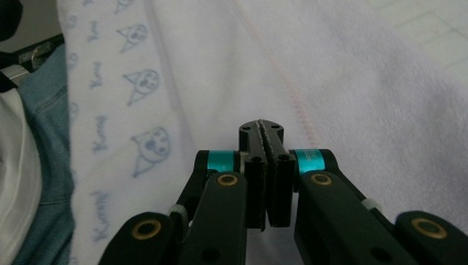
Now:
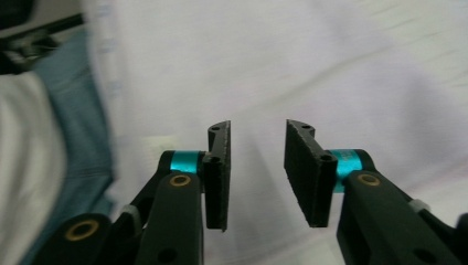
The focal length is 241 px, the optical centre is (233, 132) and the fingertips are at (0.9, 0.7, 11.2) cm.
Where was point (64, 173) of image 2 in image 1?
[38, 203]
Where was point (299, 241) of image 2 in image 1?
out of view
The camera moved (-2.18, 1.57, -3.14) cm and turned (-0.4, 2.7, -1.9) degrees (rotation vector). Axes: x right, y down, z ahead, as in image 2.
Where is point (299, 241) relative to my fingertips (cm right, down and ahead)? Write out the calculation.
In image 1: out of view, so can't triangulate
Depth by eye ≈ 12.6 cm
Right of the camera = (x − centre x) × depth ÷ focal length = (299 − 233) × 12.6 ÷ 241 = 3.5 cm
Down from the camera = (y − centre y) × depth ÷ focal length = (241 − 132) × 12.6 ÷ 241 = 5.7 cm
From the fingertips = (right, down, depth) − fingertips = (3.5, 5.7, 12.6) − (0.9, 0.7, 11.2) = (2.6, 5.0, 1.4) cm
Would the fingertips close on that exact spot? no
